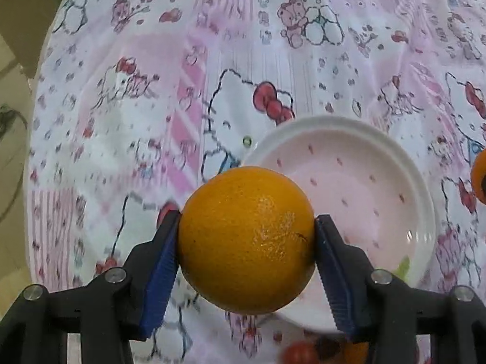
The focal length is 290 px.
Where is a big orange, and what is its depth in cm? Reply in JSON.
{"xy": [247, 227], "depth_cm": 9.4}
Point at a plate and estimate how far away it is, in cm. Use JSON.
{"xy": [355, 176], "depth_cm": 28.2}
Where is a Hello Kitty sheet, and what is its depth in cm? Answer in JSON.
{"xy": [234, 13], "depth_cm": 34.1}
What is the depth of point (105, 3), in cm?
29.4
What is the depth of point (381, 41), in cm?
35.9
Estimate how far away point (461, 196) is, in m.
0.27
